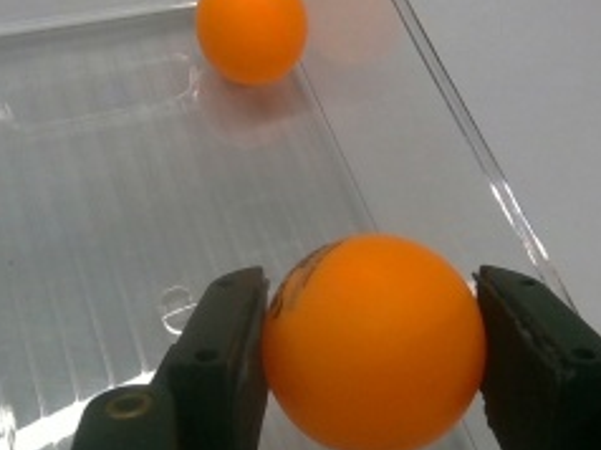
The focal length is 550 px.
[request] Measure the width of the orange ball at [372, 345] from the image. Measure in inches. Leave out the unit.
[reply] 1.4
